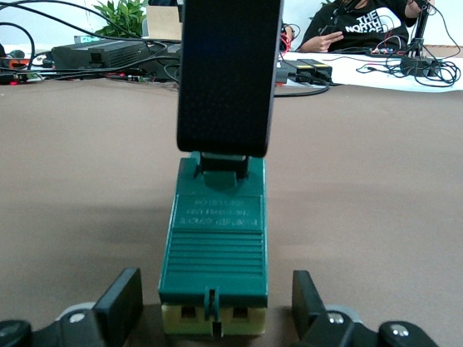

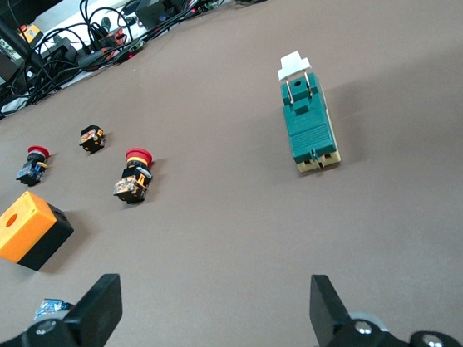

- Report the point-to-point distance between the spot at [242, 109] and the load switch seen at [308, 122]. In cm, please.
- Roughly 14.7 cm in a straight line.
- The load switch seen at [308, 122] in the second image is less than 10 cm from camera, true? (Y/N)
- N.
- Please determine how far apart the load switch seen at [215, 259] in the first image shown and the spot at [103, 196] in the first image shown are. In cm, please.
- Somewhere around 14.1 cm.
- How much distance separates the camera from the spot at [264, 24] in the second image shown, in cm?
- Its depth is about 58.0 cm.
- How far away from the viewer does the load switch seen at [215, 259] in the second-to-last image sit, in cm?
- 13.8 cm from the camera.
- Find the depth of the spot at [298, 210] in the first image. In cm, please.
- About 22.9 cm.
